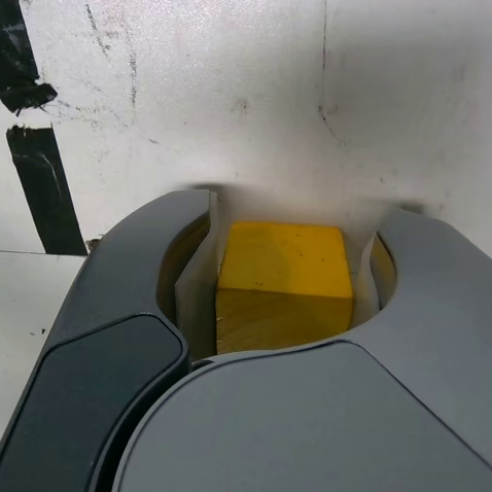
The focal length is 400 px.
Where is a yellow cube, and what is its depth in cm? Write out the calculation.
Location: (284, 288)
Endpoints: (217, 287), (350, 285)
Size in pixels = sqrt((350 - 217)^2 + (287 - 285)^2) = 133 px
True size ≈ 3.7 cm
Distance from the camera = focal length * true size / size in pixels = 400 * 3.7 / 133 = 11.1 cm
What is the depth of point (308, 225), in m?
0.14
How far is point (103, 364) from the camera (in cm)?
6.8
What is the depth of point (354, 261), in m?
0.14
